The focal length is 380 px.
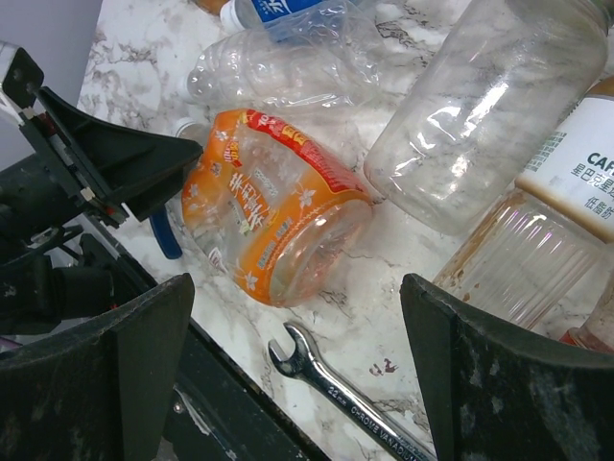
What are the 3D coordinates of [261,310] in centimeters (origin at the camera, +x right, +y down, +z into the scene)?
(-4.3, 6.9, 33.4)

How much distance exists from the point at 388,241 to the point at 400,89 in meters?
0.108

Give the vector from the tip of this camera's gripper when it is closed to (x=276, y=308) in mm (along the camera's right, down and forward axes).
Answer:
(-23, 45, 175)

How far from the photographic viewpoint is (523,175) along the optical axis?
0.183 m

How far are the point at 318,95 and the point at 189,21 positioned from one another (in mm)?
238

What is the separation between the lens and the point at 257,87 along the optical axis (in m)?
0.282

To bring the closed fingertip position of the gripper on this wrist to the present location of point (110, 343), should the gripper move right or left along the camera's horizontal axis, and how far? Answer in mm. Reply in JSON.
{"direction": "left", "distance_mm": 41}

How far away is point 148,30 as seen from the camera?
46.0 cm

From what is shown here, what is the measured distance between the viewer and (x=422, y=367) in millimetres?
121

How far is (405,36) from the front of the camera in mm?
264

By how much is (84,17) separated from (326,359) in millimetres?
619

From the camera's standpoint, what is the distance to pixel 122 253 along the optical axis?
0.474 metres

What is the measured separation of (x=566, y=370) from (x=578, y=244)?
0.456 feet

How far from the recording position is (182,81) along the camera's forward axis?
1.172ft

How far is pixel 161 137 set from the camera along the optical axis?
29.6 centimetres

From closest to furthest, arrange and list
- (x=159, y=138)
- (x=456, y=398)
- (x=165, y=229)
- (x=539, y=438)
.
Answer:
(x=539, y=438) → (x=456, y=398) → (x=159, y=138) → (x=165, y=229)

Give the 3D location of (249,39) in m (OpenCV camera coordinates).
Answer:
(-0.044, -0.141, 0.272)

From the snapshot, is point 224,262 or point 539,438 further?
point 224,262

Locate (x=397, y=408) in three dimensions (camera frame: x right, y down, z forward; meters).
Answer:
(0.061, 0.121, 0.258)

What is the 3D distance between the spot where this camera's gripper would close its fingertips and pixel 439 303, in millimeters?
61

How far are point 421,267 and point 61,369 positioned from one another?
0.717 feet

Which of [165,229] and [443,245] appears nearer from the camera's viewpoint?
[443,245]

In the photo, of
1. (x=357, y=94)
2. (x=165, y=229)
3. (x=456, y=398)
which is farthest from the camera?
(x=165, y=229)

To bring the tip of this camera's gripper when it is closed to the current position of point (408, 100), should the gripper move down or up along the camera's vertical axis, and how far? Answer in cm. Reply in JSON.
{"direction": "up", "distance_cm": 9.0}

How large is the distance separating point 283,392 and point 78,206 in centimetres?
21.6

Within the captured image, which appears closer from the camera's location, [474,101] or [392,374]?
[474,101]

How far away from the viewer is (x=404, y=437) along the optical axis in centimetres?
25.0
